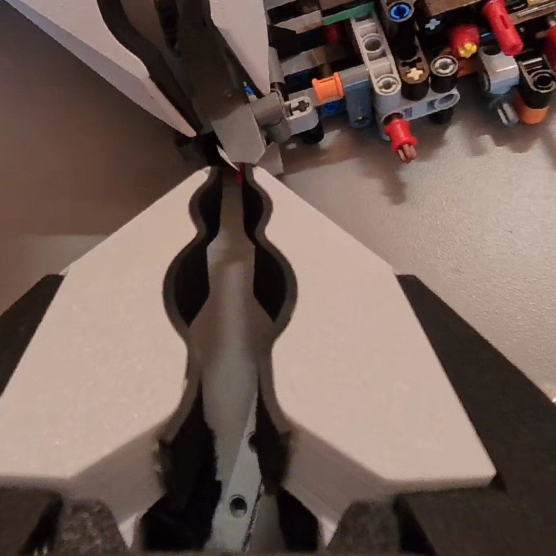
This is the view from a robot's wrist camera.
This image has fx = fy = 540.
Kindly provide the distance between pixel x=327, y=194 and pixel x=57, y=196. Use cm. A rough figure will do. 10 centimeters
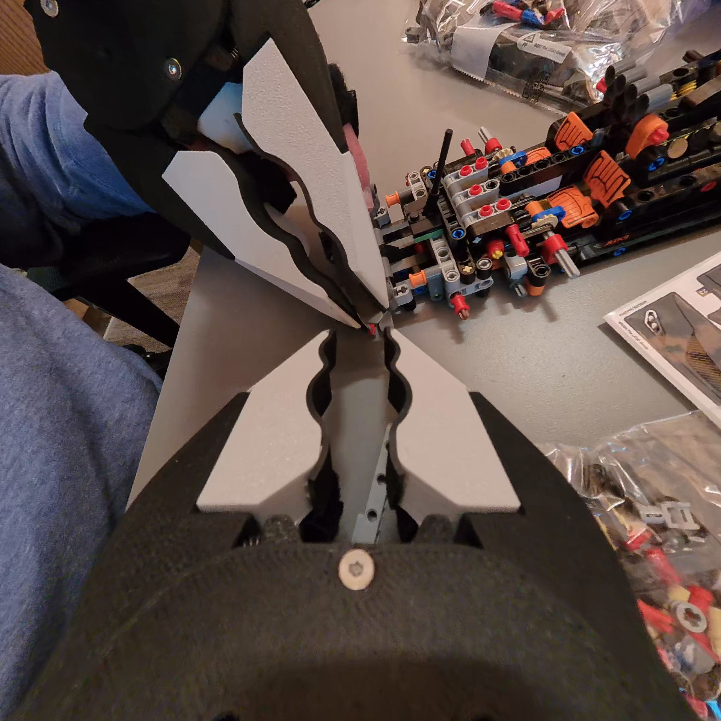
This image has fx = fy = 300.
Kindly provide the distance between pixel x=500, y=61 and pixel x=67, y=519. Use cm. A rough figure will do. 41 centimeters
